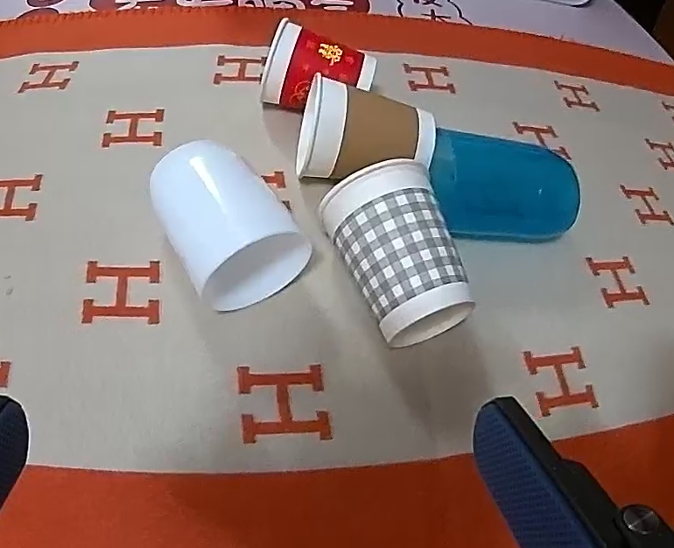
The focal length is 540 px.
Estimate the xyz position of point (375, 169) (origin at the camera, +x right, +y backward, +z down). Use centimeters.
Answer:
(2.1, -28.5, -5.5)

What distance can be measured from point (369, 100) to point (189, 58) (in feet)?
0.649

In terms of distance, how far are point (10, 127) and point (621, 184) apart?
1.708 feet

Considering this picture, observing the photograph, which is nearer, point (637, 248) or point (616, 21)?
point (637, 248)

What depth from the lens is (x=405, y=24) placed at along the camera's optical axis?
52.8cm

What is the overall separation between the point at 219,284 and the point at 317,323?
0.196ft

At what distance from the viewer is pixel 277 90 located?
37.7cm

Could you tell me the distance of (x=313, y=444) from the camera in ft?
0.868

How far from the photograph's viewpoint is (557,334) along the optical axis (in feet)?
1.081

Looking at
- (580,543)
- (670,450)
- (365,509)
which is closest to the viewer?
(580,543)

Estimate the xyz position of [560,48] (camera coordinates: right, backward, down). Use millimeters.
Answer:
(277, -566, -260)

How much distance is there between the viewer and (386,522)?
0.247 metres

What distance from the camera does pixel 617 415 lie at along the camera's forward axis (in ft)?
0.990

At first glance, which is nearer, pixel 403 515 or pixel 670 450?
pixel 403 515

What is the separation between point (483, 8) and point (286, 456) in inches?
22.69

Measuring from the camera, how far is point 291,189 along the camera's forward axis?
1.188ft

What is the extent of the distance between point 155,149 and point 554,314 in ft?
0.985

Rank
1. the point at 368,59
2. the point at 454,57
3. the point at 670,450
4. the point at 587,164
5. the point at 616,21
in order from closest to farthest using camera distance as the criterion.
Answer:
the point at 670,450 < the point at 368,59 < the point at 587,164 < the point at 454,57 < the point at 616,21

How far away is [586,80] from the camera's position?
0.532m

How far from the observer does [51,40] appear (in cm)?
43.2

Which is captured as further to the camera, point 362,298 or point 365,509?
point 362,298

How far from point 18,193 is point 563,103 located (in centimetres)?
49.4

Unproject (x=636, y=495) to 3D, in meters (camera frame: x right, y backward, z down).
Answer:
(0.187, -0.272, 0.133)
